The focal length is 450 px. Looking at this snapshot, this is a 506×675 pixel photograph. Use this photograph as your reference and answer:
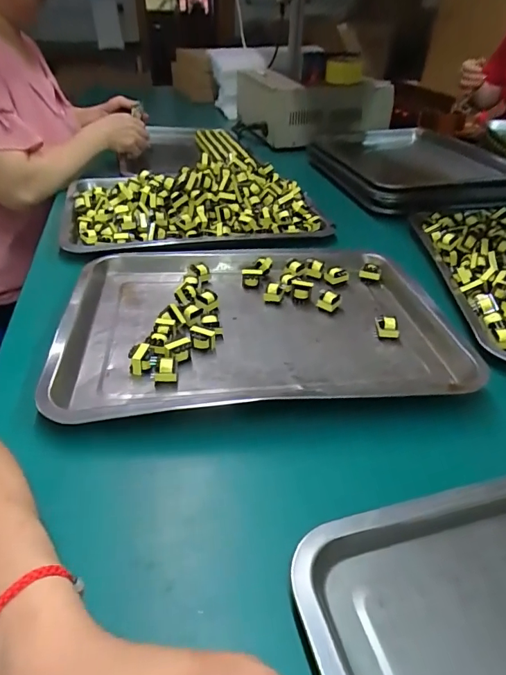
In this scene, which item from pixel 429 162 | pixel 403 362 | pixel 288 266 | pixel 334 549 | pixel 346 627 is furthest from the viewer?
pixel 429 162

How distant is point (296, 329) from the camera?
0.483 m

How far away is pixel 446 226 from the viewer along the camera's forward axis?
643mm

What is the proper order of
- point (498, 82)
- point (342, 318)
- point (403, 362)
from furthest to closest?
point (498, 82)
point (342, 318)
point (403, 362)

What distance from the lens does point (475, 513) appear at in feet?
0.992

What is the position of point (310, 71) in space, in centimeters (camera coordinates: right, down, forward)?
(13.0, -60.6, 101.9)

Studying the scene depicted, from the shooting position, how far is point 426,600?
26.8 centimetres

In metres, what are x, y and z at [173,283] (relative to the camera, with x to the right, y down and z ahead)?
(-0.094, -0.064, 0.533)

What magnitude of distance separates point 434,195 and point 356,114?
45.1 cm

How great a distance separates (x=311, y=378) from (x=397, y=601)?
0.629ft

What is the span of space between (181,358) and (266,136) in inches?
33.23

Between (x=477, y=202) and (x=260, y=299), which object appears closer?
(x=260, y=299)

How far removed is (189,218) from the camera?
0.627 m

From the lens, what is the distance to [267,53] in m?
1.305

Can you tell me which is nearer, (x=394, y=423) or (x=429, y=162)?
(x=394, y=423)

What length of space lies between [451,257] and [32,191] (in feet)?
2.222

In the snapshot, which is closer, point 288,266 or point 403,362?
point 403,362

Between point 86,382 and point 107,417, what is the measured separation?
0.065 meters

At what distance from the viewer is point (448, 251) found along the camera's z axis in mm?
602

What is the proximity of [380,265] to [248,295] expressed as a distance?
0.174m

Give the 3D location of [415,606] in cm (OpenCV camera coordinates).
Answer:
(9.6, 15.9, 26.5)

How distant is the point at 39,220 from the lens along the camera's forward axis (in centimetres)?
78.1

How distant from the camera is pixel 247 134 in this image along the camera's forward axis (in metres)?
1.122
